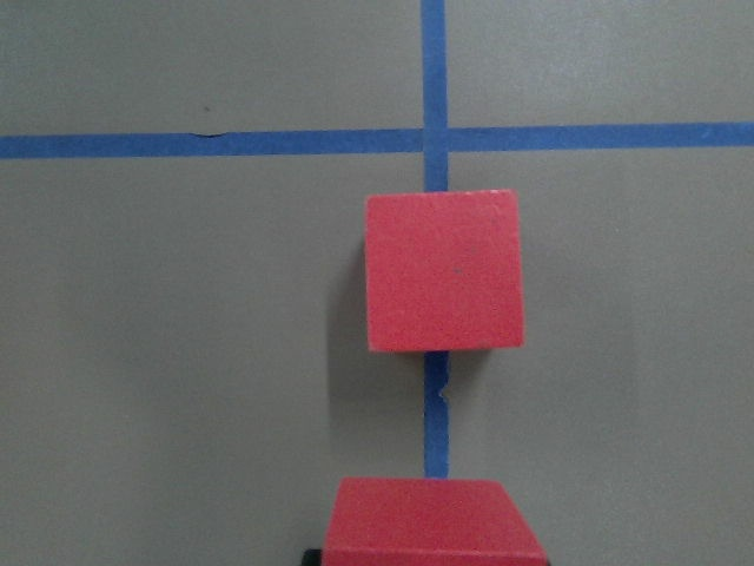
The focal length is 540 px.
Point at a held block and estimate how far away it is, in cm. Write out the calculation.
Location: (436, 519)
Endpoints: (330, 521), (526, 521)
Size in pixels = 526 − 330 = 196 px
True size ≈ 5.1 cm
Depth = focal length × true size ÷ size in pixels = 540 × 5.1 ÷ 196 = 14.1 cm
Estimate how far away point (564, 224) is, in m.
0.22
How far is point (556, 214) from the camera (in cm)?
22.3
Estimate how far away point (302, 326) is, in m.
0.23
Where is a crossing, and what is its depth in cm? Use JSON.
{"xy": [434, 139], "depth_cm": 22.7}
